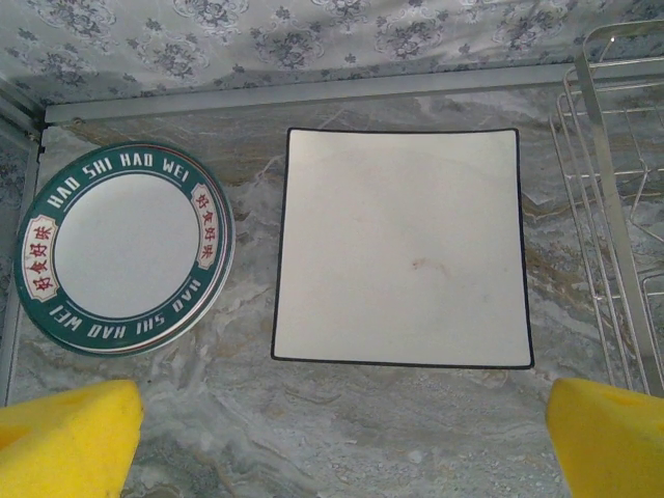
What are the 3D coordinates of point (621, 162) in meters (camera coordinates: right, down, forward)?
(0.275, -0.084, 0.388)

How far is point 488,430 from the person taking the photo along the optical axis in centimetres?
33.6

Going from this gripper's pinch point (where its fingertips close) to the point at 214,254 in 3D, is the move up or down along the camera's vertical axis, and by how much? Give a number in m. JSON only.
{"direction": "up", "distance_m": 0.031}

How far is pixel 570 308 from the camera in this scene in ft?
1.17

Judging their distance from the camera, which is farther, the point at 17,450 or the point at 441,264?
the point at 441,264

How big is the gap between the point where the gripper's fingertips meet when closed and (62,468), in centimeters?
5.4

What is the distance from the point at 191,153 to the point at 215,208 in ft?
0.31

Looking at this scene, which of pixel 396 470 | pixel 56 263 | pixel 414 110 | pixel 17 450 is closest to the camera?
pixel 17 450

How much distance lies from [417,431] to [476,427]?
0.05 metres

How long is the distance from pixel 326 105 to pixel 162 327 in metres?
0.27

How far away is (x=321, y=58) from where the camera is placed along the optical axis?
0.41m

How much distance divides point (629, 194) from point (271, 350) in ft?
1.19

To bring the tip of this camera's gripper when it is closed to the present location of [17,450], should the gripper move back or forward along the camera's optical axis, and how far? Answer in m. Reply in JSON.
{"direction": "back", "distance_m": 0.031}

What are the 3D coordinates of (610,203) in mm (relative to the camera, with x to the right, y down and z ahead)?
(186, -31, 274)

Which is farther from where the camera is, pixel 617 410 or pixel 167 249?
pixel 167 249

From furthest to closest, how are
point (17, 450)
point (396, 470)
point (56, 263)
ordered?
point (56, 263) > point (396, 470) > point (17, 450)

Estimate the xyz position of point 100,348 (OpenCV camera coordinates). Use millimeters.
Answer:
(-193, 80, 328)

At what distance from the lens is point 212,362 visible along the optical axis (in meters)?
0.36

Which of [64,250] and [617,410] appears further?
[64,250]

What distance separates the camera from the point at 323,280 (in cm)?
37.3

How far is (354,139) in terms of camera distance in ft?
1.28

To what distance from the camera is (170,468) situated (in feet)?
1.12

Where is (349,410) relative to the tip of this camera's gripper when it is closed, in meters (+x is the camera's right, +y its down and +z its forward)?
(0.009, 0.102, 0.253)

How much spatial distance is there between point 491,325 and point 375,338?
0.10 metres

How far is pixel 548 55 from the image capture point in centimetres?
42.4

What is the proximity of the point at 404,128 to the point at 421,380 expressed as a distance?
0.24m

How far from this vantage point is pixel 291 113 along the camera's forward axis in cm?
42.0
